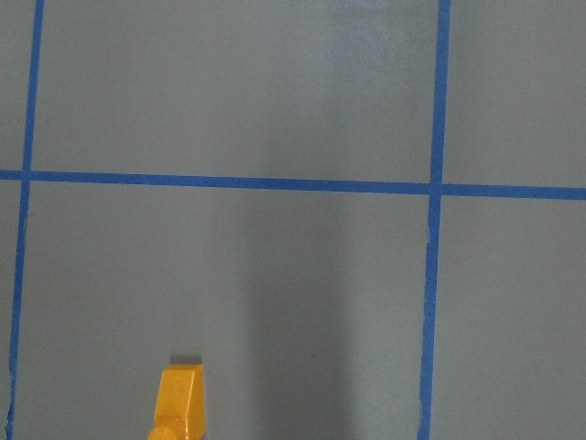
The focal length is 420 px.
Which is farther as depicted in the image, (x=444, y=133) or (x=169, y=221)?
(x=169, y=221)

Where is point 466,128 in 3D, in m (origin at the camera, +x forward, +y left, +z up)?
(0.365, -0.148, 0.077)

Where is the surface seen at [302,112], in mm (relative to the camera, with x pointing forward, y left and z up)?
(387, -8, 97)

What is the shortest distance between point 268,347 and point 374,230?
0.14 metres

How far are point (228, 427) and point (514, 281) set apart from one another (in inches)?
11.19

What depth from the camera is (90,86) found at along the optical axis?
42.1 centimetres

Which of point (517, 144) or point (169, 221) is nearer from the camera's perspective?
point (517, 144)

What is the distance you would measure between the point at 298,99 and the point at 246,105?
0.159 ft

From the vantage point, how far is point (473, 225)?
36.2cm

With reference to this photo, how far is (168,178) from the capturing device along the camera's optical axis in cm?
40.6

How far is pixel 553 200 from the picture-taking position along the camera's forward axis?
0.35 metres

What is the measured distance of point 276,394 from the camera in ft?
1.26

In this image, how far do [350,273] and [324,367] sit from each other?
87mm

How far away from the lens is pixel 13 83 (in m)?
0.43

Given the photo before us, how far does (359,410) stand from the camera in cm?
37.3

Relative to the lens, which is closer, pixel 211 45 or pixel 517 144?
pixel 517 144

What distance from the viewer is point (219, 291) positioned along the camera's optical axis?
1.296 feet

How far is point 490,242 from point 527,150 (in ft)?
0.27

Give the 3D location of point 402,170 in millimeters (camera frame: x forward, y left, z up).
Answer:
(372, -95, 43)

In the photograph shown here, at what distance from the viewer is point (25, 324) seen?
425mm

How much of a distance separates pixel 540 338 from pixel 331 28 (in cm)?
32.3
